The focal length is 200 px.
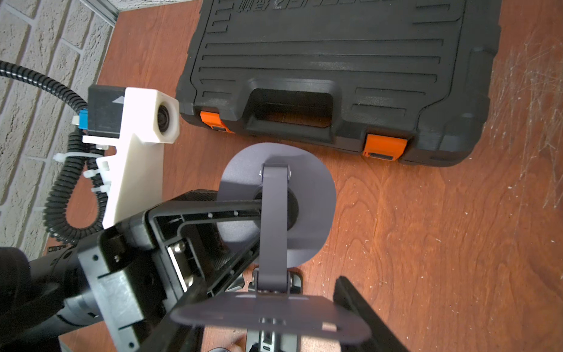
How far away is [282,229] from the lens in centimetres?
11.1

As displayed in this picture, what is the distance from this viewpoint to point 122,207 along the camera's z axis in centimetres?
12.9

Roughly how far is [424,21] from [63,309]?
0.352 metres

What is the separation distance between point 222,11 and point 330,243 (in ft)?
1.093

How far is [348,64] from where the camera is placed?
219mm

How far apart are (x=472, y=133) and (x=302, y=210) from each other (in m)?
0.164

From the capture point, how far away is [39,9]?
1.402 ft

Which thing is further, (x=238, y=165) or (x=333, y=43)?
(x=333, y=43)

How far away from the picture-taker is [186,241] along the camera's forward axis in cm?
12.9

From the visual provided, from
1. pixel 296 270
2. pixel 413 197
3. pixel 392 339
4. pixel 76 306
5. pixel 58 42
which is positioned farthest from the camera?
pixel 58 42

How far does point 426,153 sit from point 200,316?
0.723 feet

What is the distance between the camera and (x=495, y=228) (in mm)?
227

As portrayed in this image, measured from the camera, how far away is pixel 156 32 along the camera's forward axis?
442 millimetres

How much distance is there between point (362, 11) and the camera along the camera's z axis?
0.223 metres

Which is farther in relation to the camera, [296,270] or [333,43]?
[296,270]

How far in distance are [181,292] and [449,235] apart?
0.897ft

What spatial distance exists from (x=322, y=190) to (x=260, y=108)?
184 mm

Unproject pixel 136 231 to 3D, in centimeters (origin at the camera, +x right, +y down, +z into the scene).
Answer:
(-8.6, 3.0, 11.6)

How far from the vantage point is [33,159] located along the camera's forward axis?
0.455 m

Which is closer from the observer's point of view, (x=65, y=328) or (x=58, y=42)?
(x=65, y=328)

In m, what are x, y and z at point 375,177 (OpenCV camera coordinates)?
(0.119, 0.001, 0.267)

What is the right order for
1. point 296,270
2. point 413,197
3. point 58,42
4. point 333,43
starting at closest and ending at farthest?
point 333,43 < point 413,197 < point 296,270 < point 58,42

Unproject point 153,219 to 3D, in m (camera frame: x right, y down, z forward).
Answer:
(-0.076, 0.024, 0.118)
